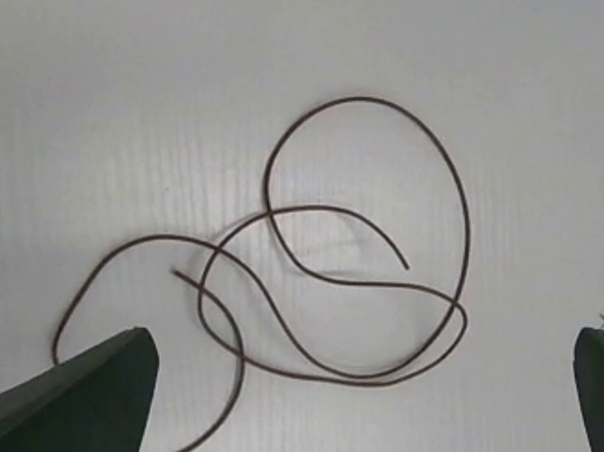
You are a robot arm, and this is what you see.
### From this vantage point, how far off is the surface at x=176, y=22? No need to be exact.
I'd estimate 11 inches.

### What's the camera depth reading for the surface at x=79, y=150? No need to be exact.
About 11 inches from the camera.

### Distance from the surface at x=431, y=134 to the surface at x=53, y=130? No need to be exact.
approx 6 inches

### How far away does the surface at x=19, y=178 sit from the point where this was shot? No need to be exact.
11 inches.

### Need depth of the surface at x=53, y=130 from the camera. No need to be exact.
11 inches from the camera.

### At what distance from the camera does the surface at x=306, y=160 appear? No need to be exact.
The camera is 12 inches from the surface at x=306, y=160.

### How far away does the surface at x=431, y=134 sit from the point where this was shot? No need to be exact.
It's roughly 13 inches from the lens.

